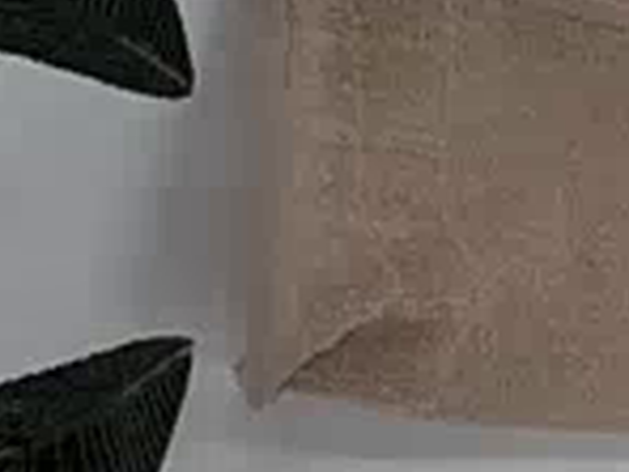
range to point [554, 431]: 31.1 centimetres
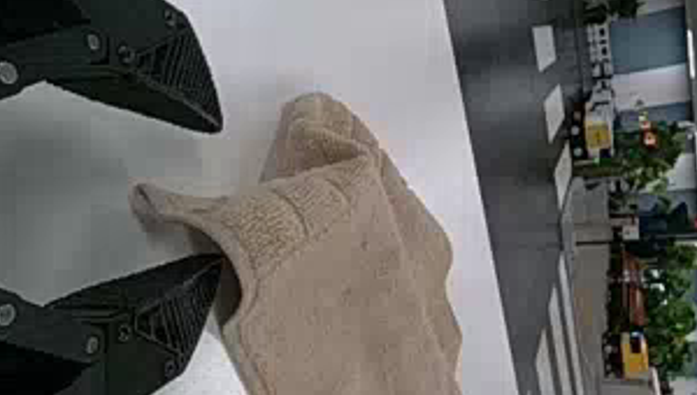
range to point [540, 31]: 643.6 centimetres
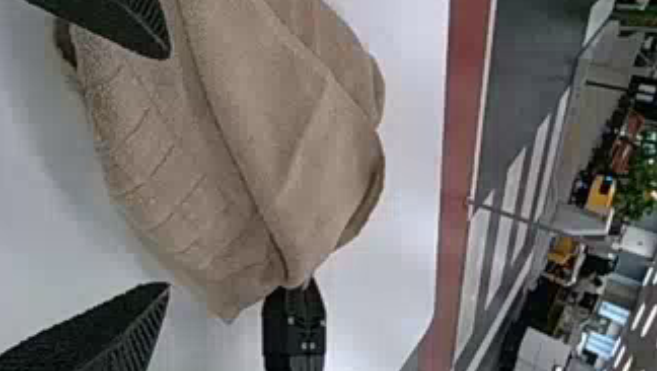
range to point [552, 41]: 434.1 centimetres
